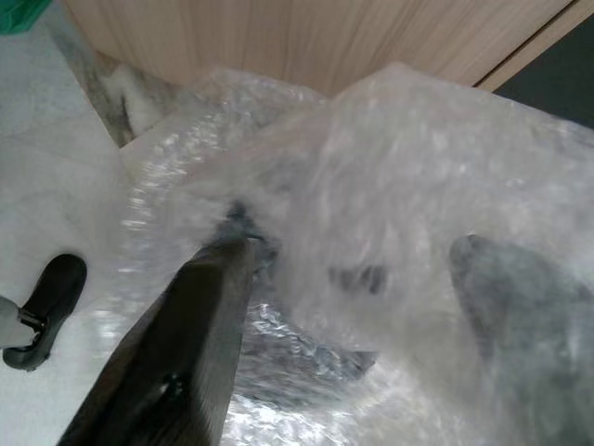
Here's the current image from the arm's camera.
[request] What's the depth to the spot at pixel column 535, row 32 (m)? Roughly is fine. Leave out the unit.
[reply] 0.30
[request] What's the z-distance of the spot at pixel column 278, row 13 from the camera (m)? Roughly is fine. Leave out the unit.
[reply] 0.39
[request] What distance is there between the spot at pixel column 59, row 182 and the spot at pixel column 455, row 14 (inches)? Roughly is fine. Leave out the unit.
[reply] 27
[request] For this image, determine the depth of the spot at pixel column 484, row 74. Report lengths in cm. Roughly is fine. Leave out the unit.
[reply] 36
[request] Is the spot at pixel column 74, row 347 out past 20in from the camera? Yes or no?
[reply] Yes
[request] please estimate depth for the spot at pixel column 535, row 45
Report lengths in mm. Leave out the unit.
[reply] 306
